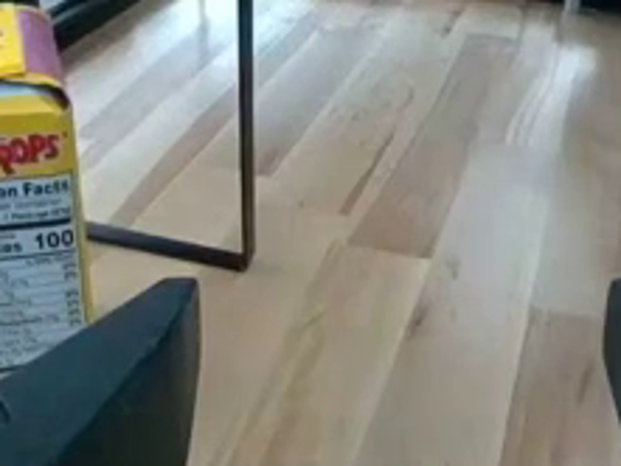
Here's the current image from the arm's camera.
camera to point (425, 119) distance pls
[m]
0.517 m
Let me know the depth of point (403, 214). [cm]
43.0 cm
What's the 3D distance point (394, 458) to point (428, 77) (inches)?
12.7 in
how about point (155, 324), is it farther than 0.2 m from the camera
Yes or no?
no
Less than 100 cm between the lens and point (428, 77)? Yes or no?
yes
